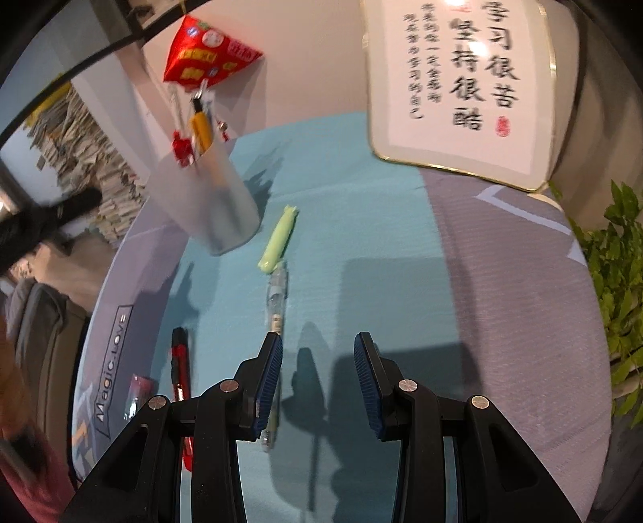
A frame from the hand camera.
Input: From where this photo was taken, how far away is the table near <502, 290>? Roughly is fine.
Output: roughly 14 cm
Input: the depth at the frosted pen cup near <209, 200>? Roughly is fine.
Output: roughly 17 cm
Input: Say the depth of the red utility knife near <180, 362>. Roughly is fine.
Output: roughly 17 cm
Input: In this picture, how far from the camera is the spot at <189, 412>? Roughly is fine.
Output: roughly 6 cm
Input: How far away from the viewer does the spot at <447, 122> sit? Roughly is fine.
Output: roughly 18 cm
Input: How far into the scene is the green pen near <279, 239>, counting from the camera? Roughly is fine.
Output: roughly 20 cm
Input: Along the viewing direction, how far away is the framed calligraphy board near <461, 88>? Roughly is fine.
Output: roughly 15 cm
